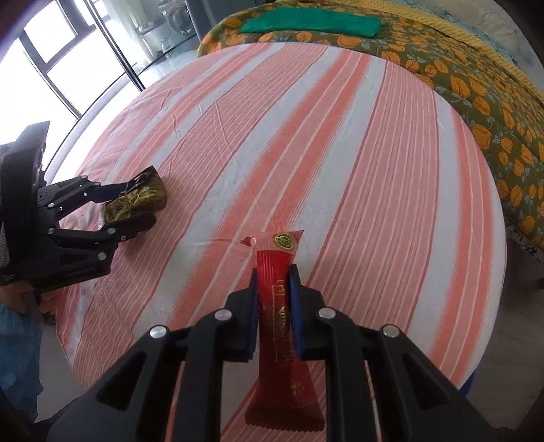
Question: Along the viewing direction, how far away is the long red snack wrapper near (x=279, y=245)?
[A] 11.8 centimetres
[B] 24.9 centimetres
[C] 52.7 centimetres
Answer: A

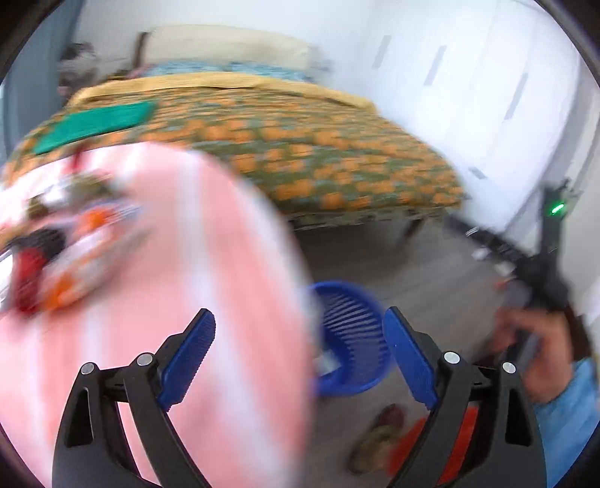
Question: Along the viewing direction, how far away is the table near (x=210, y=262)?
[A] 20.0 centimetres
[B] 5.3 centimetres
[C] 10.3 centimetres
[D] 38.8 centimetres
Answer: A

